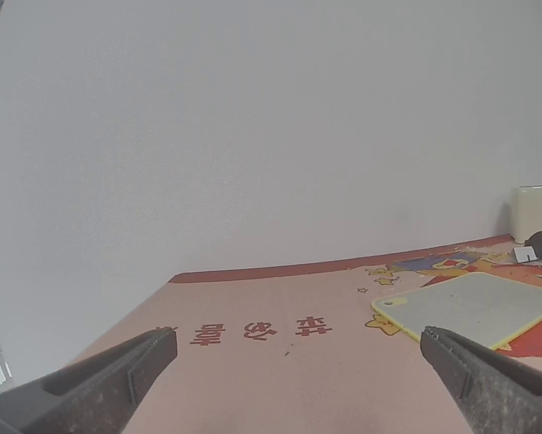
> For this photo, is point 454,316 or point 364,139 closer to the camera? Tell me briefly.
I'd say point 454,316.
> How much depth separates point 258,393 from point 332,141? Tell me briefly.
About 45.9cm.
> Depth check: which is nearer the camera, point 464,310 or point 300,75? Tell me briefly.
Point 464,310 is closest.
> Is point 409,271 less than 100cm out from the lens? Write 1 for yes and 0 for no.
1
